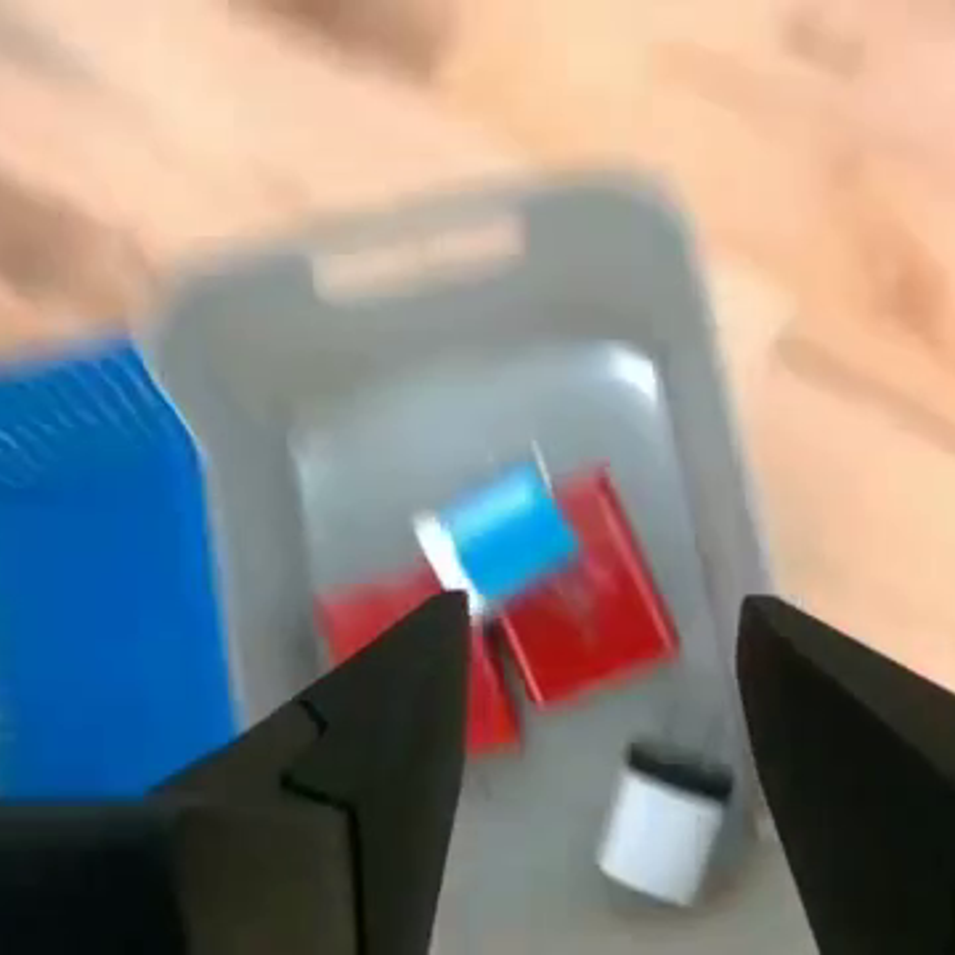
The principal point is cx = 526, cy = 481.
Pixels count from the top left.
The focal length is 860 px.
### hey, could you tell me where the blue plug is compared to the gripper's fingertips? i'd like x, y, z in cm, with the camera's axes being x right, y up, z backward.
(-1.6, 0.8, -10.8)

